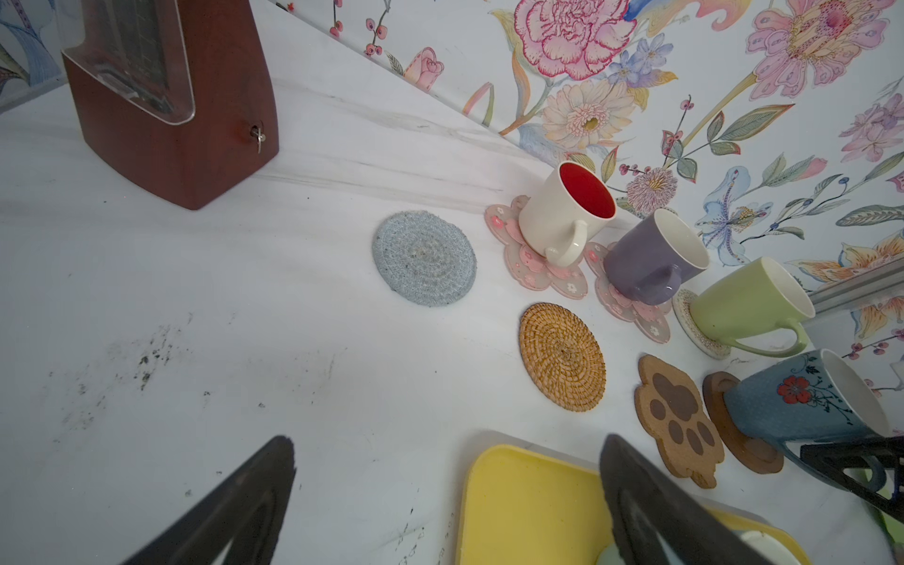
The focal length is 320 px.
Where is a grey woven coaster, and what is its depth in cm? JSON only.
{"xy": [425, 260], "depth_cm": 31.0}
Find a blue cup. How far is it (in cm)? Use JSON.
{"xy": [805, 399], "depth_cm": 31.8}
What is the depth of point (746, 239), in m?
0.637
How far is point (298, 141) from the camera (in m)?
0.325
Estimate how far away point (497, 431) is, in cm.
25.8
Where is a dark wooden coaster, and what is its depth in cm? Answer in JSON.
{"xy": [751, 450], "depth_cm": 36.5}
